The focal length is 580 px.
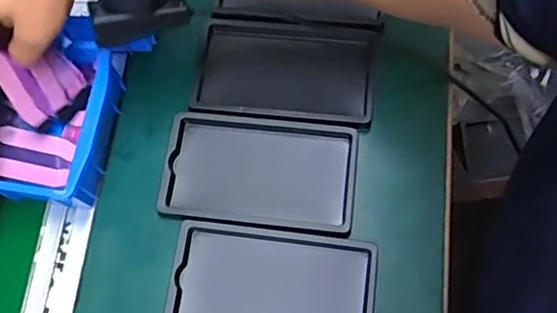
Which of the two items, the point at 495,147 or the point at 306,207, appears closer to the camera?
the point at 306,207

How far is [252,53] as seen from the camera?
0.54 meters

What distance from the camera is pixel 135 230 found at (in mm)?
490

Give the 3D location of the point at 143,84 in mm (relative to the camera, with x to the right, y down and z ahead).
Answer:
(-122, -65, 529)

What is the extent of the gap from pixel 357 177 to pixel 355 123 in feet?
0.15

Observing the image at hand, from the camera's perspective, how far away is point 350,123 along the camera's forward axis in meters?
0.50

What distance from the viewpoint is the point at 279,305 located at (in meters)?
0.46

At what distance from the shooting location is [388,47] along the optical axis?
52.3 centimetres

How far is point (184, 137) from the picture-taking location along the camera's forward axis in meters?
0.51

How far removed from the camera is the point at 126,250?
48.6 centimetres

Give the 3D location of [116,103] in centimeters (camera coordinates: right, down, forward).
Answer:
(-14.3, -4.7, 51.3)

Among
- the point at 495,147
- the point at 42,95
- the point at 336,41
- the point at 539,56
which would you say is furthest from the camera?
the point at 495,147

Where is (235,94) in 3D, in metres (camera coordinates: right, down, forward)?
(-0.039, -0.056, 0.528)

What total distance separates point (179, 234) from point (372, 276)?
159 mm

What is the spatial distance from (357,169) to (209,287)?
6.13 inches

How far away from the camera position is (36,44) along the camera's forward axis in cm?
40.3

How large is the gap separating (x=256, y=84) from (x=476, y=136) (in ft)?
1.47

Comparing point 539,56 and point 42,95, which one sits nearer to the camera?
point 539,56

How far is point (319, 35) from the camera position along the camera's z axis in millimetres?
536

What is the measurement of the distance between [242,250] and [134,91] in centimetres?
17.6

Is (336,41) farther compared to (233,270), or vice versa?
(336,41)

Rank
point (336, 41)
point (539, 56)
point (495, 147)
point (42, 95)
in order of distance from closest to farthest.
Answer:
1. point (539, 56)
2. point (42, 95)
3. point (336, 41)
4. point (495, 147)

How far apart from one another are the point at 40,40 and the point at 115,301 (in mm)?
212
